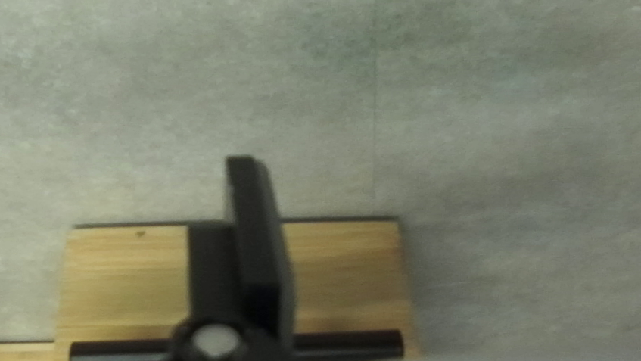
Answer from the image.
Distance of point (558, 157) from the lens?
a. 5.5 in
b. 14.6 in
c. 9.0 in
b
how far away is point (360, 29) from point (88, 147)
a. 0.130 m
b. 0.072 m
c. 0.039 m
a
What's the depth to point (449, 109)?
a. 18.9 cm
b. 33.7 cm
b
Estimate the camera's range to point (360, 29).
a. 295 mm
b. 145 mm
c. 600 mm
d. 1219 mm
a
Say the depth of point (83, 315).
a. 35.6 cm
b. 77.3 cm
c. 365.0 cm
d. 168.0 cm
a
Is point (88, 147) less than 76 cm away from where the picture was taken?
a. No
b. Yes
b
